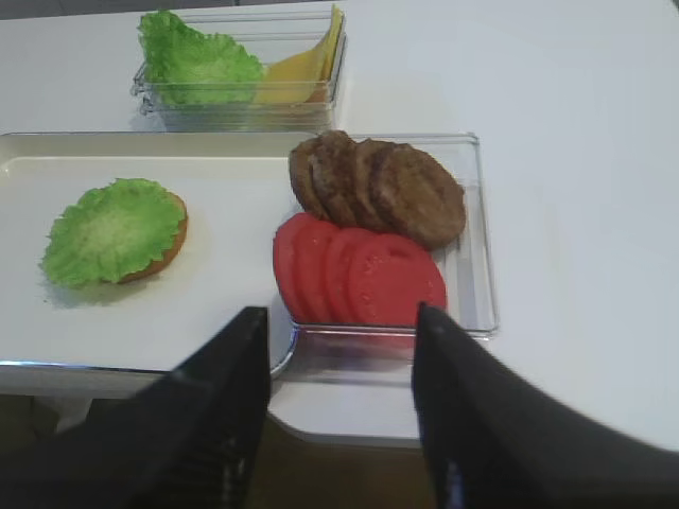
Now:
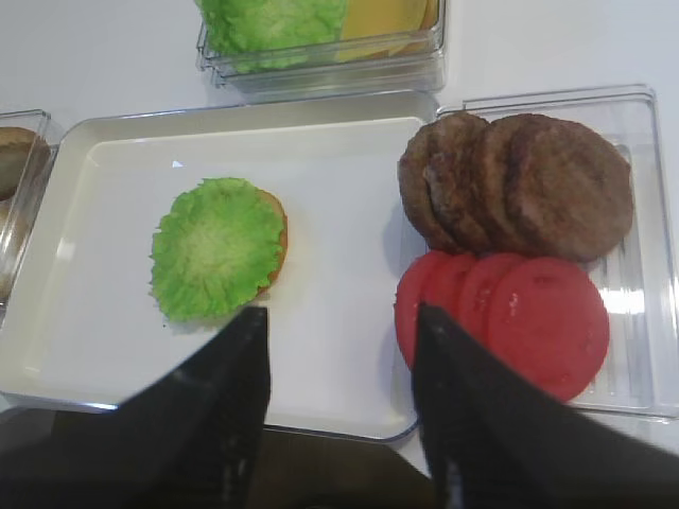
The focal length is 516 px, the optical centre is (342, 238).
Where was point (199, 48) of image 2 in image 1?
[136, 80]
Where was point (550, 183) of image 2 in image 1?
[403, 184]
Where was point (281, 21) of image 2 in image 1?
[209, 79]
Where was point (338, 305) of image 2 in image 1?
[224, 286]
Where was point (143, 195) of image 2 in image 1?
[50, 197]
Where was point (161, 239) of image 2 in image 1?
[62, 223]
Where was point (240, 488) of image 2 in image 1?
on the gripper
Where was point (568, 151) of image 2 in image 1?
[417, 167]
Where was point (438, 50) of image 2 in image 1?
[330, 103]
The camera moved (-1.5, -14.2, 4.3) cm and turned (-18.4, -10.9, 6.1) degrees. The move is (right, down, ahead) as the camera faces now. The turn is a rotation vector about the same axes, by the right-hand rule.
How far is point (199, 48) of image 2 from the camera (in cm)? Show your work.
Same point in image 1: (136, 80)
Lens distortion: small
With the camera's turn undone = (136, 80) rotated by (18.4, 10.9, -6.1) degrees = (195, -89)
Shift in y = -89 - 48 = -137 px
Pixels from centre = -89 - 238 = -327 px
Depth = (focal length * move down - pixels from centre * move ahead) / shift = (516 * (-14.2) - (-327) * 4.3) / (-137) = (-7327.2 - (-1406.1)) / (-137) = -5921.1 / (-137) = 43.2 cm
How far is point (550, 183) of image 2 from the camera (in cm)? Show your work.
Same point in image 1: (403, 184)
Lens distortion: small
With the camera's turn undone = (403, 184) rotated by (18.4, 10.9, -6.1) degrees = (501, -16)
Shift in y = -16 - 183 = -199 px
Pixels from centre = -16 - 238 = -254 px
Depth = (focal length * move down - pixels from centre * move ahead) / shift = (516 * (-14.2) - (-254) * 4.3) / (-199) = (-7327.2 - (-1092.2)) / (-199) = -6235 / (-199) = 31.3 cm
